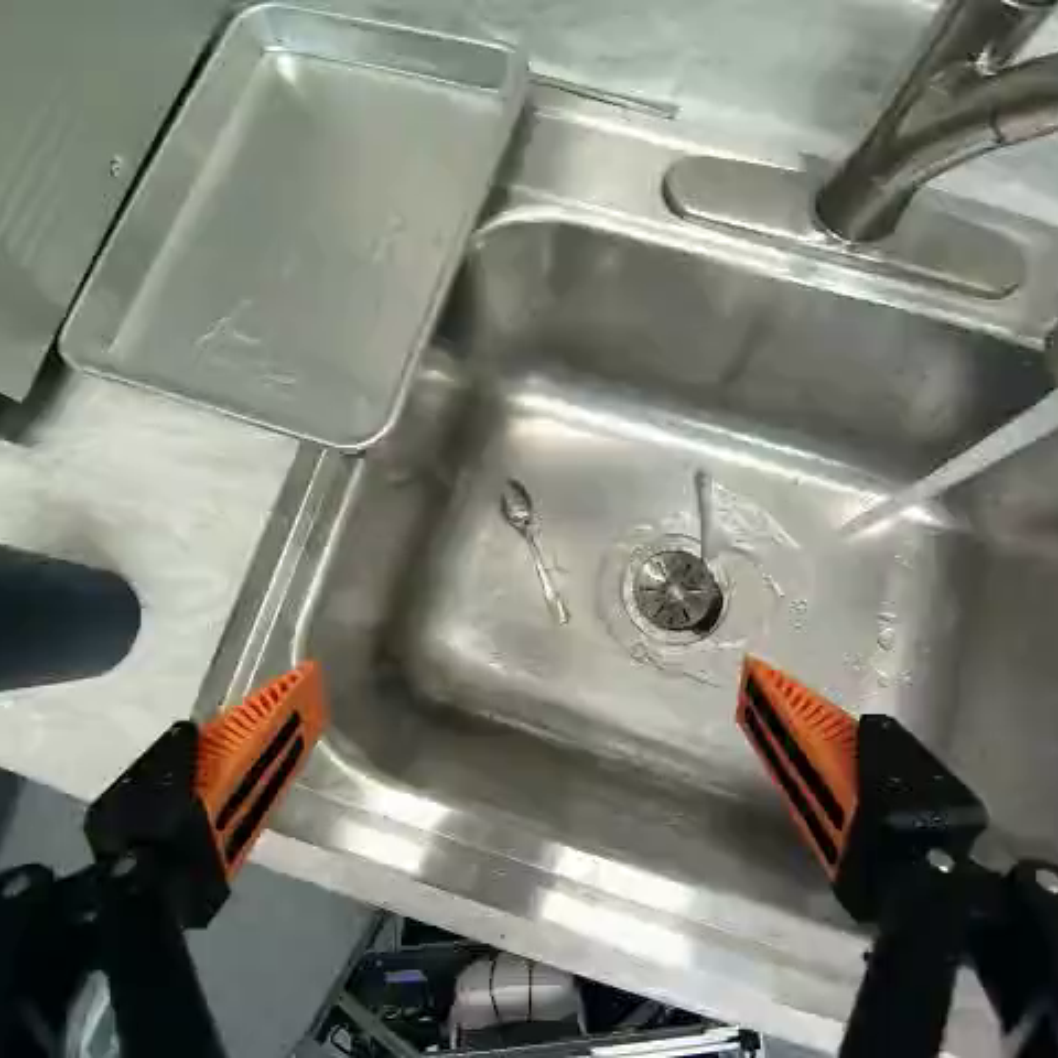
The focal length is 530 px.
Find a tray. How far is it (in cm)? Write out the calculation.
Position in the image: (270, 281)
Edges: (156, 152), (452, 271)
Size in pixels = sqrt((452 - 156)^2 + (271 - 152)^2) = 319 px
Actual size ≈ 23.0 cm
Distance from the camera = focal length * actual size / size in pixels = 530 * 23.0 / 319 = 38.2 cm
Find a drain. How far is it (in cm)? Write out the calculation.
Position in the image: (675, 585)
Edges: (633, 591), (721, 591)
Size in pixels = 721 - 633 = 88 px
Actual size ≈ 9.2 cm
Distance from the camera = focal length * actual size / size in pixels = 530 * 9.2 / 88 = 55.4 cm
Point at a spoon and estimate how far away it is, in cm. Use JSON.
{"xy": [519, 512], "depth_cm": 55.8}
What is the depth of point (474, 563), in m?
0.553
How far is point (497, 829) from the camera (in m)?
0.322
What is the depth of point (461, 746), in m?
0.424
